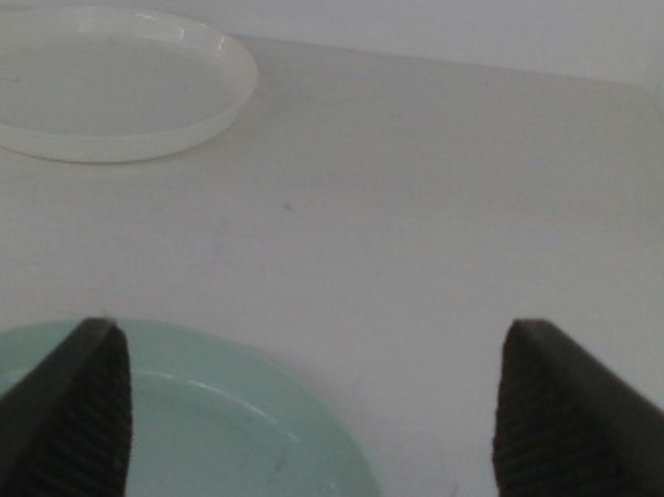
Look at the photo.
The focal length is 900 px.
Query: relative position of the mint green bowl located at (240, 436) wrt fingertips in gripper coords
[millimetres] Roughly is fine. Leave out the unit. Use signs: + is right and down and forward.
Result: -16, 126, 150
